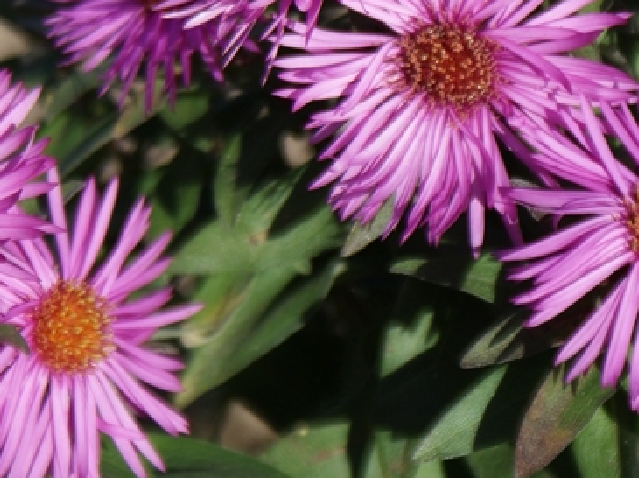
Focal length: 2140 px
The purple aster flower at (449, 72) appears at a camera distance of 23.6 centimeters.
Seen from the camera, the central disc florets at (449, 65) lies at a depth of 23.7 centimeters.
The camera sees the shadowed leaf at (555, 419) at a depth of 23.5 centimeters.
